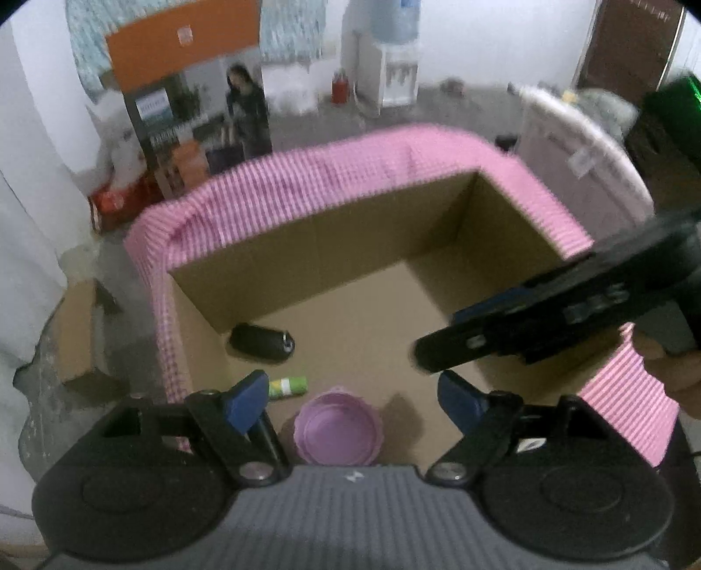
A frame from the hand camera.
How much more distant than the spot at pixel (490, 179) is the spot at pixel (227, 108)? Tell me briefly.
Answer:
23.6 inches, approximately.
Which is the more distant of the spot at pixel (225, 378) and the spot at pixel (620, 196)? Answer in a sentence.
Answer:
It's the spot at pixel (620, 196).
Report the depth value at the spot at pixel (153, 111). Tell me briefly.
Answer:
Roughly 29.2 inches from the viewpoint.
How far is the spot at pixel (175, 344) from where the picture was taken? Tell me briefly.
Answer:
Roughly 7.5 inches.
Range to the spot at pixel (420, 304)? Tell me briefly.
Answer:
Roughly 13.6 inches.
So how far is the spot at pixel (225, 378) from the spot at pixel (420, 304)? Tell me briefly.
Answer:
Roughly 8.3 inches in a straight line.
Estimate, in the real 3D scene, the distance from the spot at pixel (490, 179) to the spot at pixel (175, 344). Tell me briefly.
Answer:
About 12.4 inches apart.
